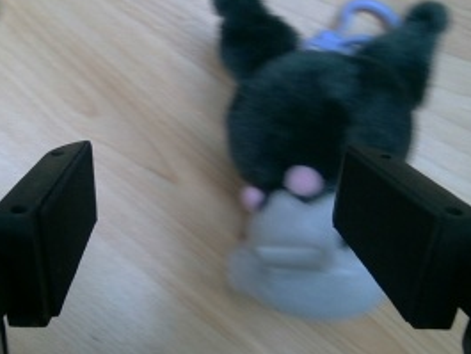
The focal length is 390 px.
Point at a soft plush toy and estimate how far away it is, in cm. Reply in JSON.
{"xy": [322, 100], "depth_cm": 13.2}
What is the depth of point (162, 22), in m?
0.186
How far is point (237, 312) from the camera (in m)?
0.174
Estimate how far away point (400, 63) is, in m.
0.141
